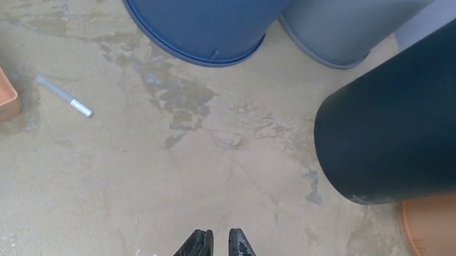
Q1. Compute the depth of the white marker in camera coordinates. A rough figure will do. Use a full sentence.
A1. The camera is separated from the white marker by 40cm.

